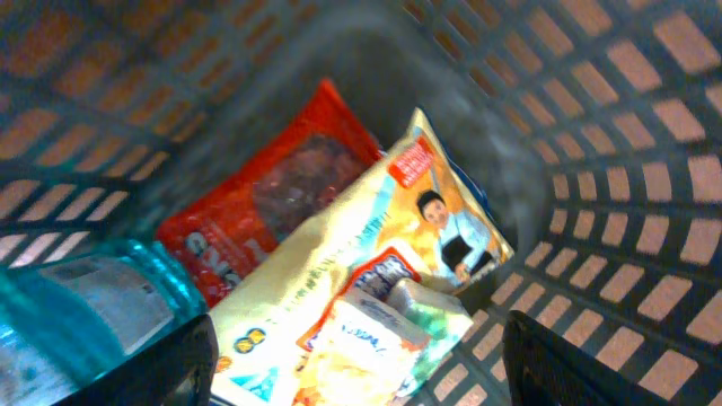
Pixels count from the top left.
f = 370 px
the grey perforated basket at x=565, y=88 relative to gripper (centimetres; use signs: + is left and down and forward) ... [-11.6, -4.0, 14.4]
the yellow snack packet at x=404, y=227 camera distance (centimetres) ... 21.7
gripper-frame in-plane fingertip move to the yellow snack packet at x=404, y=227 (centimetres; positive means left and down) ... [-2.5, 3.5]
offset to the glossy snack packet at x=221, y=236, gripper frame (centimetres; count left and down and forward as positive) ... [9.2, 5.2, 13.5]
